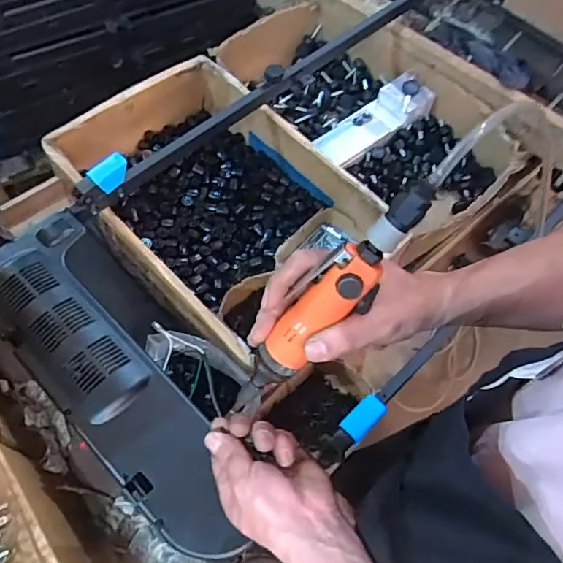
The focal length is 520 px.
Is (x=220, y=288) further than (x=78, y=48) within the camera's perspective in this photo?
No

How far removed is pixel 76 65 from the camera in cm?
161.1

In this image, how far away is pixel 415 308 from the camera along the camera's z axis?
1.406 feet

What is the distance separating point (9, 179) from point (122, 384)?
142.3 cm

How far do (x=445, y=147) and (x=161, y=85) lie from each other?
563mm

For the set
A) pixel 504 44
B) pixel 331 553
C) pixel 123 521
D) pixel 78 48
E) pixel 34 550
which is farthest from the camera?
pixel 78 48

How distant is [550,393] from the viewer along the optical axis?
1.239 feet

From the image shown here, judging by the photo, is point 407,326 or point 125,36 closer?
point 407,326

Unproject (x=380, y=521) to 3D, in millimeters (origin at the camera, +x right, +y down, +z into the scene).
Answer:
(121, 292, 635)

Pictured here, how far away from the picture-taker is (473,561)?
346 millimetres

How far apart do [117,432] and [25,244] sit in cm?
28.3

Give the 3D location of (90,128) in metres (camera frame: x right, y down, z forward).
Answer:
(-0.316, -0.254, 0.862)

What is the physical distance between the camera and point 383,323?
0.41 meters

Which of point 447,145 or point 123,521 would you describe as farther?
point 447,145

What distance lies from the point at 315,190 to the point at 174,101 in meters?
0.33

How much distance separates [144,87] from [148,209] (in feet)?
0.69

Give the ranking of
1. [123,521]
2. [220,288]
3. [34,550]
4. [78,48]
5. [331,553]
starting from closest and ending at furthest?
[331,553] → [34,550] → [123,521] → [220,288] → [78,48]

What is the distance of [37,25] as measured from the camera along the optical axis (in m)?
1.44

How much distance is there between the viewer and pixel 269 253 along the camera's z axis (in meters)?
0.92

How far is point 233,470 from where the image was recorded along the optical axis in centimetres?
46.7

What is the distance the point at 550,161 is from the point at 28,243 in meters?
0.92

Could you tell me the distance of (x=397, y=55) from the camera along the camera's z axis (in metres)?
1.03

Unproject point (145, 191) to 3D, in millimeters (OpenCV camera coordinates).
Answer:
(-244, -161, 933)
